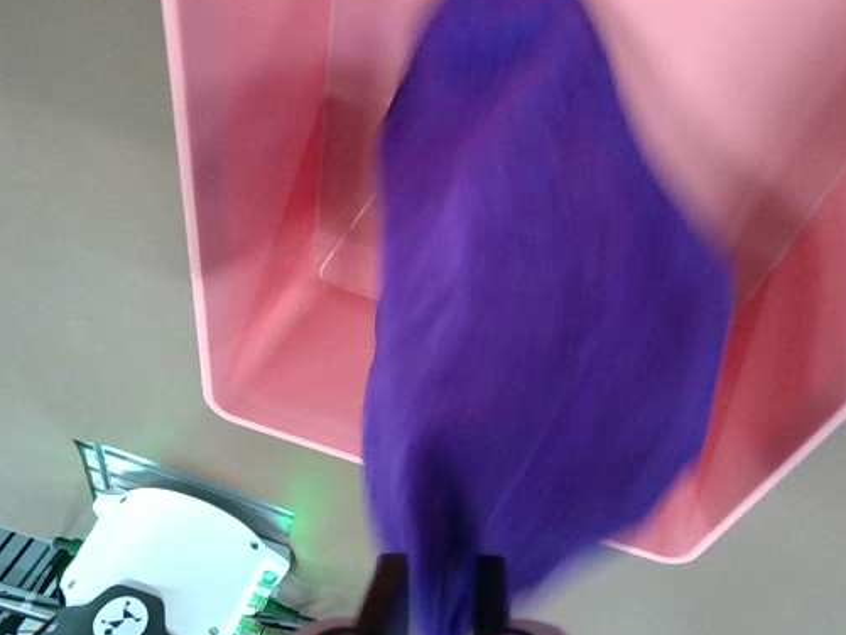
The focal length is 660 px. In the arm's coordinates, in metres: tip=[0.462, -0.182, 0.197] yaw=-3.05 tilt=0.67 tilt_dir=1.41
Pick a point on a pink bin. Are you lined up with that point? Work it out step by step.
Pink bin: pixel (267, 203)
Going straight down, the gripper lands at: (445, 595)
Offset right in the picture ~ -0.112 m
Offset up in the picture ~ 0.012 m
Picture right, in the arm's axes = (cos(yaw), sin(yaw)) = (cos(-3.05), sin(-3.05)) = (-0.996, -0.091)
Picture up, in the arm's axes = (-sin(yaw), cos(yaw)) = (0.091, -0.996)
Move = offset right * picture right + offset up * picture up = -0.112 * (-0.996, -0.091) + 0.012 * (0.091, -0.996) = (0.113, -0.002) m
Target = tip + move = (0.462, -0.182) + (0.113, -0.002) = (0.575, -0.184) m
Length of the move = sqrt(0.113**2 + (-0.002)**2) = 0.113 m
Lined up (within 0.02 m)? 0.113 >= 0.02, so no
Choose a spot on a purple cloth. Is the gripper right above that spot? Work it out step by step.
Purple cloth: pixel (536, 323)
Going straight down, the gripper lands at: (445, 595)
Offset right in the picture ~ 0.010 m
Offset up in the picture ~ 0.005 m
Picture right, in the arm's axes = (cos(yaw), sin(yaw)) = (cos(-3.05), sin(-3.05)) = (-0.996, -0.091)
Picture up, in the arm's axes = (-sin(yaw), cos(yaw)) = (0.091, -0.996)
Move = offset right * picture right + offset up * picture up = 0.010 * (-0.996, -0.091) + 0.005 * (0.091, -0.996) = (-0.010, -0.006) m
Target = tip + move = (0.462, -0.182) + (-0.010, -0.006) = (0.452, -0.188) m
Length of the move = sqrt((-0.010)**2 + (-0.006)**2) = 0.012 m
Lined up (within 0.02 m)? 0.012 < 0.02, so yes
